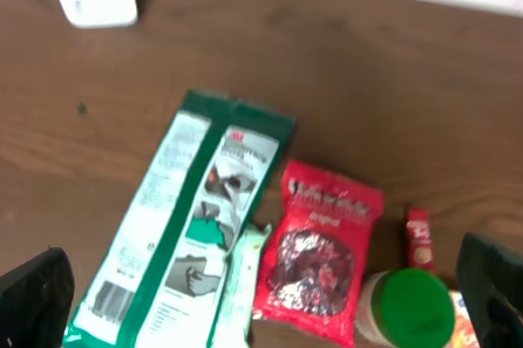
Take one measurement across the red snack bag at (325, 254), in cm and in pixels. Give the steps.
True size ≈ 9.5 cm
Opposite edges: (270, 241), (363, 264)
Apparent size = √((363 − 270)² + (264 − 241)²) = 96 px
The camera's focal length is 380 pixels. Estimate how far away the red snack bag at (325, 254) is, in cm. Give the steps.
Distance = focal length × true size / apparent size = 380 × 9.5 / 96 = 37.6 cm
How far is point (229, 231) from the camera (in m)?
0.37
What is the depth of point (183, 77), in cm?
48.4
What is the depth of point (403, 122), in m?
0.49
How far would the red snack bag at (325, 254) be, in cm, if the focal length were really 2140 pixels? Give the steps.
Distance = focal length × true size / apparent size = 2140 × 9.5 / 96 = 211.8 cm
